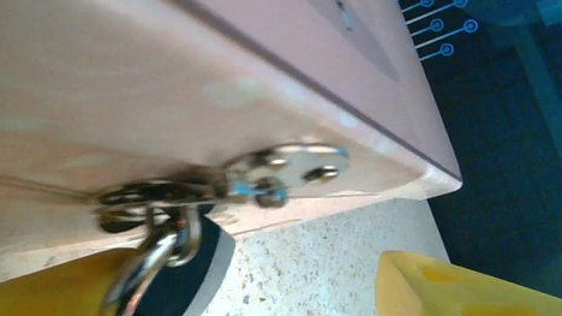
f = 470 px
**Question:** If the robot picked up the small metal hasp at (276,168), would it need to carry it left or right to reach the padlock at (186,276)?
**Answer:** Left

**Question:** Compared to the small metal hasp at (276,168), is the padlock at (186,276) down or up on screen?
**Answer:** Down

